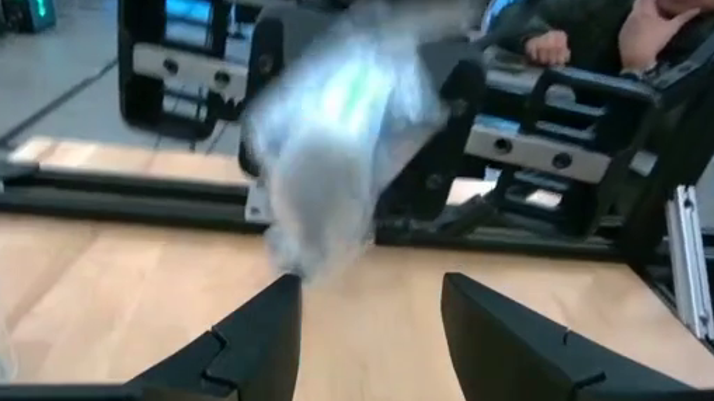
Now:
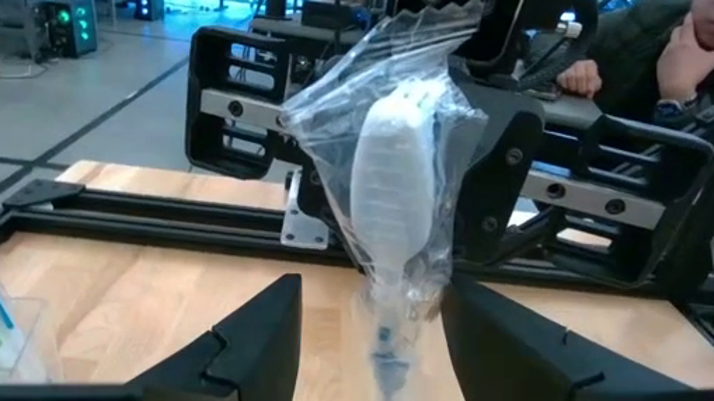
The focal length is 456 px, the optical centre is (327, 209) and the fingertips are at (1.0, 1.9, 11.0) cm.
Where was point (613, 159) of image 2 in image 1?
[560, 113]
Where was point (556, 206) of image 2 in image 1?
[504, 164]
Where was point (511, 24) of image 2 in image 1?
out of view
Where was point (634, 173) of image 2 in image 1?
[581, 127]
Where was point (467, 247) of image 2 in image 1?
[412, 206]
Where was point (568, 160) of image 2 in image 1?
[516, 114]
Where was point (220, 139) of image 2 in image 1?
[160, 101]
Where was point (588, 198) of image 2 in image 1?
[535, 153]
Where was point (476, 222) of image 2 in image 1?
[420, 180]
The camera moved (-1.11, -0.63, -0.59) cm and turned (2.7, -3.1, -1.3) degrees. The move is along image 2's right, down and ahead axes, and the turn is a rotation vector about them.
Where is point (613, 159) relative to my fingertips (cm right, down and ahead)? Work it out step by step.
Same point in image 1: (560, 113)
Lens distortion: small
Without the rotation = (560, 113) rotated by (-2.7, 3.1, 1.3) degrees = (592, 138)
Shift in x = 592 - 613 = -21 px
Pixels from centre = 592 - 327 = 265 px
Depth = (focal length · move right - pixels from centre · move ahead) / shift = (456 · (-1.11) - 265 · (-0.59)) / (-21) = (-506.16 - (-156.35)) / (-21) = -349.81 / (-21) = 16.7 cm
Right of the camera = (x - centre x) · depth / focal length = (613 - 327) · 16.7 / 456 = 10.5 cm
Down from the camera = (y - centre y) · depth / focal length = (159 - 209) · 16.7 / 456 = -1.8 cm
From the fingertips = (right, down, depth) - fingertips = (10.5, -1.8, 16.7) - (1.0, 1.9, 11.0) = (9.5, -3.7, 5.7) cm
Would closing now pinch that exact spot? no
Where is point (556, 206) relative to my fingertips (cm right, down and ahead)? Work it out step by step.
Same point in image 1: (504, 164)
Lens distortion: small
Without the rotation = (504, 164) rotated by (-2.7, 3.1, 1.3) degrees = (533, 189)
Shift in x = 533 - 556 = -23 px
Pixels from centre = 533 - 327 = 206 px
Depth = (focal length · move right - pixels from centre · move ahead) / shift = (456 · (-1.11) - 206 · (-0.59)) / (-23) = (-506.16 - (-121.54)) / (-23) = -384.62 / (-23) = 16.7 cm
Right of the camera = (x - centre x) · depth / focal length = (556 - 327) · 16.7 / 456 = 8.4 cm
Down from the camera = (y - centre y) · depth / focal length = (206 - 209) · 16.7 / 456 = -0.1 cm
From the fingertips = (right, down, depth) - fingertips = (8.4, -0.1, 16.7) - (1.0, 1.9, 11.0) = (7.4, -2.0, 5.7) cm
Would closing now pinch that exact spot? no
